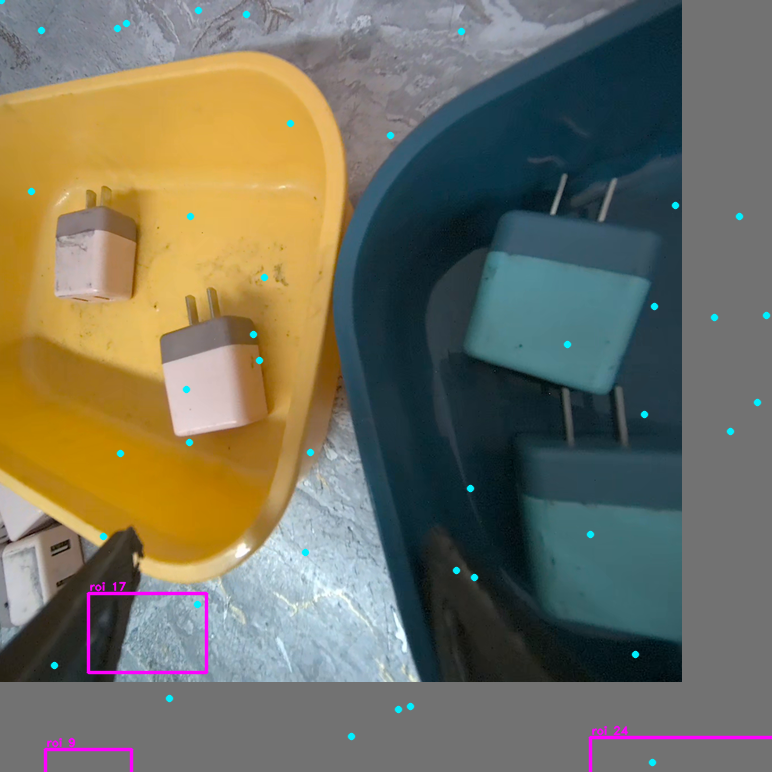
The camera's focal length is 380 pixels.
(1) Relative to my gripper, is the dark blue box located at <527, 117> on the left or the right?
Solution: Right
